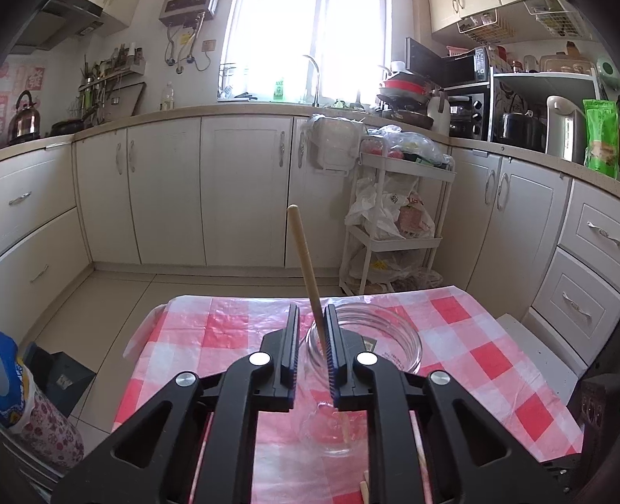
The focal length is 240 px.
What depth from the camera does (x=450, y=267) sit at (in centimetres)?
99.1

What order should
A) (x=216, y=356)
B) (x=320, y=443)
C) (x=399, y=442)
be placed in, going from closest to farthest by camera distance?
(x=399, y=442) < (x=320, y=443) < (x=216, y=356)

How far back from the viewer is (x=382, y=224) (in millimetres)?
800

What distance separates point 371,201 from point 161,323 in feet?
2.361

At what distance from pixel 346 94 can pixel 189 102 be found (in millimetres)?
984

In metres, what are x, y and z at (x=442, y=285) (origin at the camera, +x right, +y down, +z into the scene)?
(0.648, 0.164, 1.048)

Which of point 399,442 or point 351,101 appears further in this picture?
point 351,101

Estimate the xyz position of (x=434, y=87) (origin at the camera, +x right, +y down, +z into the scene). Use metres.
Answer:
(0.744, -0.979, 1.040)

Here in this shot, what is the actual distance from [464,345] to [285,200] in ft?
2.801

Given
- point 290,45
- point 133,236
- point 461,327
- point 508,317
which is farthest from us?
point 290,45

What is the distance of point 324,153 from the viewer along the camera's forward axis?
2.620 ft

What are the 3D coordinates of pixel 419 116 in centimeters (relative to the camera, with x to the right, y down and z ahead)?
(50.5, -62.1, 89.9)

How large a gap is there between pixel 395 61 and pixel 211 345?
172.7 cm

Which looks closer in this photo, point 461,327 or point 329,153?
point 461,327

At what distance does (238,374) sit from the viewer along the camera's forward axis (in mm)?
68

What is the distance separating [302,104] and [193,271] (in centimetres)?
114.9

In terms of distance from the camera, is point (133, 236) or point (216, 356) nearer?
point (216, 356)

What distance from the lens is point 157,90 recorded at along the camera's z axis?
1.037 m

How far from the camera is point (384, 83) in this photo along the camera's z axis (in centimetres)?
104.3

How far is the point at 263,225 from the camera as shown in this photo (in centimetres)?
101.8

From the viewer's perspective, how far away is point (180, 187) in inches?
34.93

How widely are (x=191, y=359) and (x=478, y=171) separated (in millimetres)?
1095

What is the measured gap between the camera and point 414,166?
703 mm
